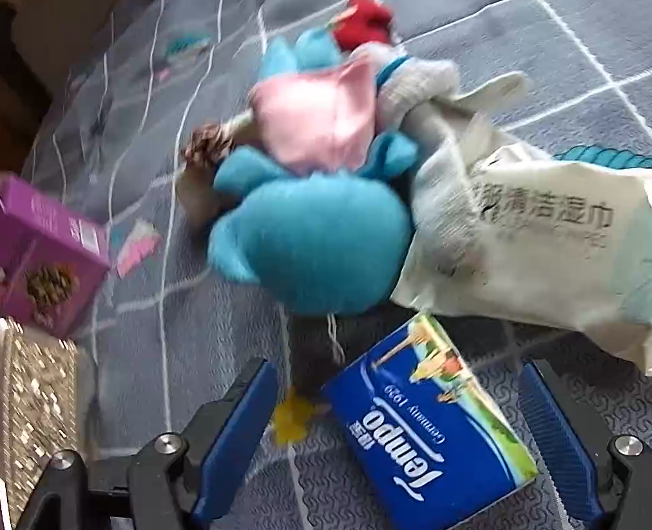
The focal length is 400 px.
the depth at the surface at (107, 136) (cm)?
43.7
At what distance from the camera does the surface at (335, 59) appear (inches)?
7.2
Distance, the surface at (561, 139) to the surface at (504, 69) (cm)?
6.1
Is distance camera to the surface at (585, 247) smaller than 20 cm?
Yes
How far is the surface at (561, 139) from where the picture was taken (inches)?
6.3
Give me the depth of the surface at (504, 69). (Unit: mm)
190
